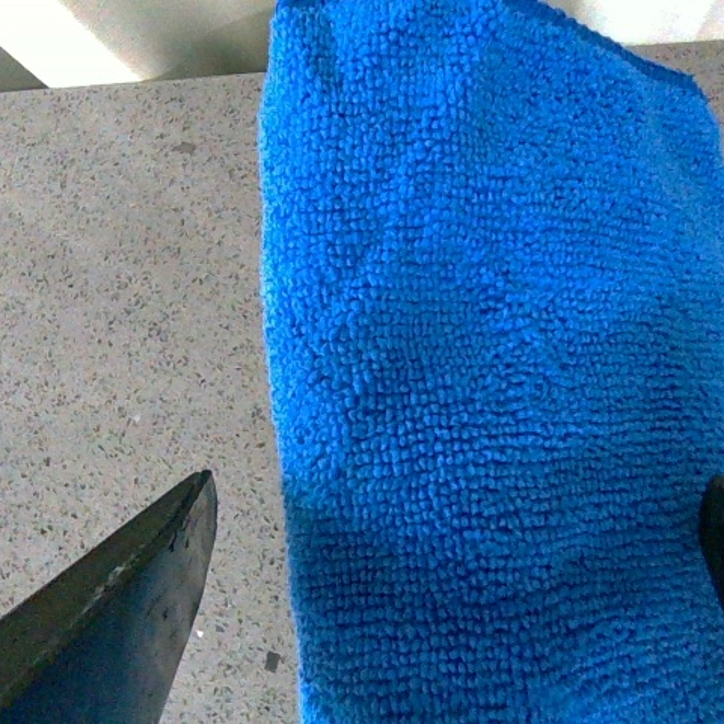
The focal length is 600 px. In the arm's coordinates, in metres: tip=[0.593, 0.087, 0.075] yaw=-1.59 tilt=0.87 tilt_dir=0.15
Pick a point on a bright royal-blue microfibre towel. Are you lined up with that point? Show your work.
Bright royal-blue microfibre towel: at (513, 358)
Spot straight below the gripper: (450, 497)
Offset right in the picture ≈ 0.012 m
Offset up in the picture ≈ 0.021 m
Picture right, in the arm's axes = (cos(yaw), sin(yaw)) = (cos(-1.59), sin(-1.59)) = (-0.019, -1.000)
Picture up, in the arm's axes = (-sin(yaw), cos(yaw)) = (1.000, -0.019)
Move = offset right · picture right + offset up · picture up = 0.012 · (-0.019, -1.000) + 0.021 · (1.000, -0.019) = (0.021, -0.012) m
Goal = tip + move = (0.593, 0.087) + (0.021, -0.012) = (0.614, 0.075) m
Length of the move = √(0.021² + (-0.012)²) = 0.024 m
Lined up (within 0.02 m)? 0.024 ≥ 0.02, so no
